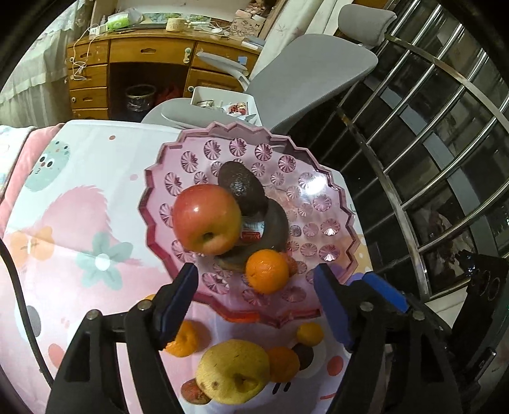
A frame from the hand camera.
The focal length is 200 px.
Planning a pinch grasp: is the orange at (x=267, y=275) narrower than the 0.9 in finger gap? no
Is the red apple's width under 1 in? no
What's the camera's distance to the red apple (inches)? approx. 6.3 in
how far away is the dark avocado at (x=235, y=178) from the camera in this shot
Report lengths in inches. approx. 9.3 in
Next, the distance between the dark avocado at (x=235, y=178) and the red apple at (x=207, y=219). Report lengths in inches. approx. 3.6 in
